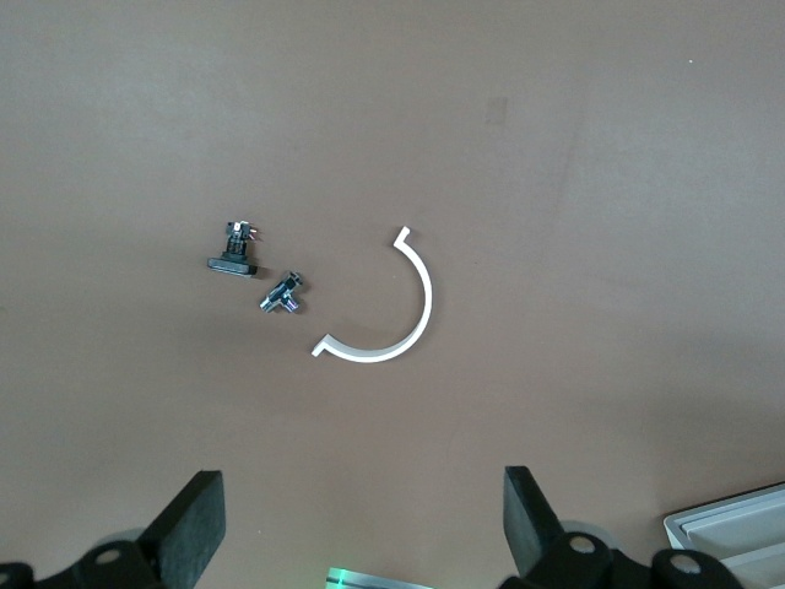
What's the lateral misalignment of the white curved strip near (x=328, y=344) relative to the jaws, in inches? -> 3.0 inches to the left
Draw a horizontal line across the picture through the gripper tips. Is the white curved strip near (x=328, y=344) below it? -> no
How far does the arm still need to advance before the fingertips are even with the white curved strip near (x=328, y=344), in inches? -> 16.8 inches
